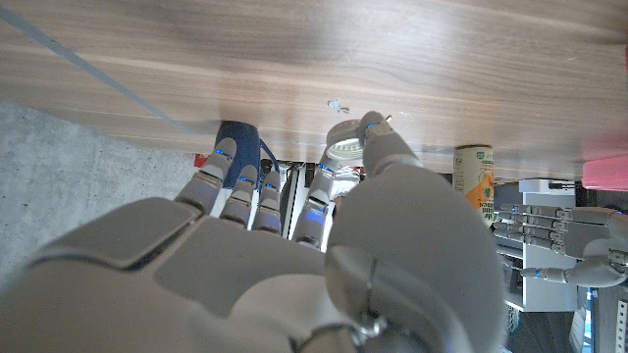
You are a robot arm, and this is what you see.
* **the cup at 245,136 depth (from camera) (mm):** 365
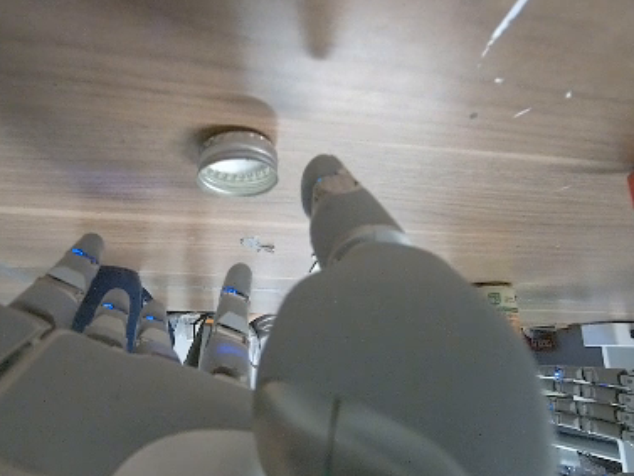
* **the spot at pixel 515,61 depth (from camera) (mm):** 145
